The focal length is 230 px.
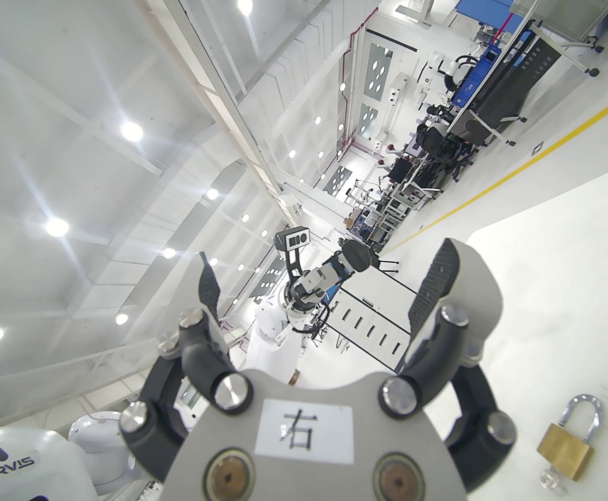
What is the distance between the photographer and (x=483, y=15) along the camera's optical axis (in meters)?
3.845

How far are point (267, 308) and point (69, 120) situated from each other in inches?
125.73

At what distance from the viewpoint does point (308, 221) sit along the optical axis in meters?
6.656

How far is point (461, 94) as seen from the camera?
231.0 centimetres

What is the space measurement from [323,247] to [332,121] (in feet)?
11.426

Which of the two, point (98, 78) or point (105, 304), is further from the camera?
point (105, 304)

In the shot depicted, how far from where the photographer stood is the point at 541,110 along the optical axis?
2.057 metres

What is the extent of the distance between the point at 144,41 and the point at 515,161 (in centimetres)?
419.1

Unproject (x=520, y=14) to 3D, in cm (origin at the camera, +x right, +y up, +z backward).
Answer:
(199.1, 203.9, -173.7)

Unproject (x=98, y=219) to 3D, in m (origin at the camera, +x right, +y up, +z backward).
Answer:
(-2.703, 0.233, -2.784)

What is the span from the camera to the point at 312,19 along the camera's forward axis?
3776 millimetres

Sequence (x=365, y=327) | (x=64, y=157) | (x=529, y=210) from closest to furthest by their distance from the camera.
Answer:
(x=529, y=210) < (x=365, y=327) < (x=64, y=157)

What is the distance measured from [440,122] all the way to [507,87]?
69.25 inches

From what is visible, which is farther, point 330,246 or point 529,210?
point 330,246

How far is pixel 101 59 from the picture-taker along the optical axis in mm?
2087

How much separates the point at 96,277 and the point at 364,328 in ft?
11.811

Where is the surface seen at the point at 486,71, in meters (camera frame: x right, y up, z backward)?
(1.769, 1.600, -2.007)

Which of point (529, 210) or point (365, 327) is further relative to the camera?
point (365, 327)

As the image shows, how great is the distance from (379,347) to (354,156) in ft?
18.962

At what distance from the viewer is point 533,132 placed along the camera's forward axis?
203.8 cm

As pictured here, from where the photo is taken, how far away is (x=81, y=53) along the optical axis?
1.925 meters

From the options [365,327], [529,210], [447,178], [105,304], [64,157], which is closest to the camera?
[529,210]

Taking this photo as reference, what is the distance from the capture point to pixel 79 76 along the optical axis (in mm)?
2007
